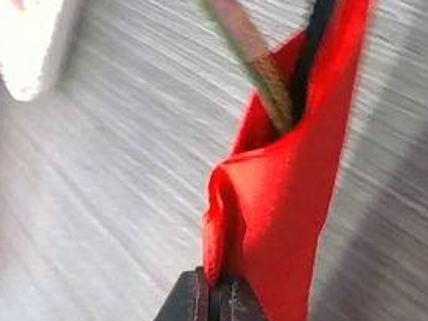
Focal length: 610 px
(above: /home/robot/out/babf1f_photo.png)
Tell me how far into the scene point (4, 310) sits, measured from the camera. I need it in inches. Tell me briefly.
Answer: Point (4, 310) sits about 18.5 in away.
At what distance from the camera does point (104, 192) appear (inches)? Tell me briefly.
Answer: It's roughly 12.6 in from the lens.
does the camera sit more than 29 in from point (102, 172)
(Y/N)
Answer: N.
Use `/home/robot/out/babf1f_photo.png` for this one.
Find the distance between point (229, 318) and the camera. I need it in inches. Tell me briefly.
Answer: 4.2 in from the camera.
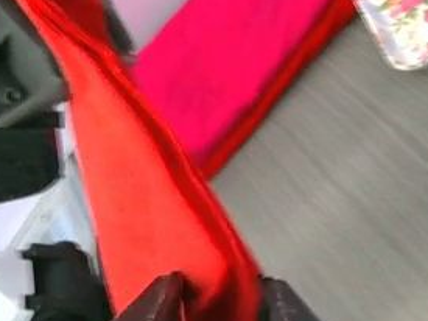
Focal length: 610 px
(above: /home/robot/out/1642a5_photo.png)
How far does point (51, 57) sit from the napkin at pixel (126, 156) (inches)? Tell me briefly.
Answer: Estimated: 1.4 in.
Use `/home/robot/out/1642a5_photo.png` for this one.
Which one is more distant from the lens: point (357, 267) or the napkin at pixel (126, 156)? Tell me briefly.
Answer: Point (357, 267), it's more distant.
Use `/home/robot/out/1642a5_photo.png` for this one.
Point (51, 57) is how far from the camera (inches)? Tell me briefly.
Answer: 6.9 in.
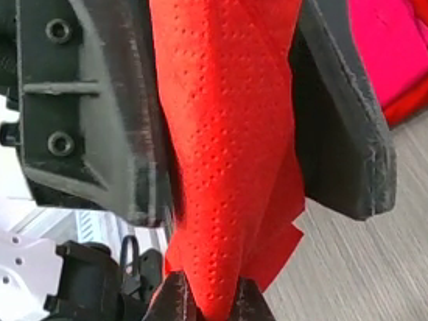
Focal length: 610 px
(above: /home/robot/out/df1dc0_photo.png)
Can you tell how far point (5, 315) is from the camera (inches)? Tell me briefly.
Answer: It's roughly 18.9 in from the lens.
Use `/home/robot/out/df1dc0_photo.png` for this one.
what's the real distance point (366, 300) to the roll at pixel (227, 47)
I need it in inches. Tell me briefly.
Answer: It's about 16.2 in.
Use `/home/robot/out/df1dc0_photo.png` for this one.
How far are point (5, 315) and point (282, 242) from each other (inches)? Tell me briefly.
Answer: It comes to 15.6 in.
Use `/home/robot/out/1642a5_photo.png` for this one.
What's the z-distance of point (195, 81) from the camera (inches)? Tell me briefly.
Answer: Its depth is about 25.8 in.
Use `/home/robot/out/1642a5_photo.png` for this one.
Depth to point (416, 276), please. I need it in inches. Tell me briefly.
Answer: That's 16.9 in.
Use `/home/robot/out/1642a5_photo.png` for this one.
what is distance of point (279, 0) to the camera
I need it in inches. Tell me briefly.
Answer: About 23.2 in from the camera.
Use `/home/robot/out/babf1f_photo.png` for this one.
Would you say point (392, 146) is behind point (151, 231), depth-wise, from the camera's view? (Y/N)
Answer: N.
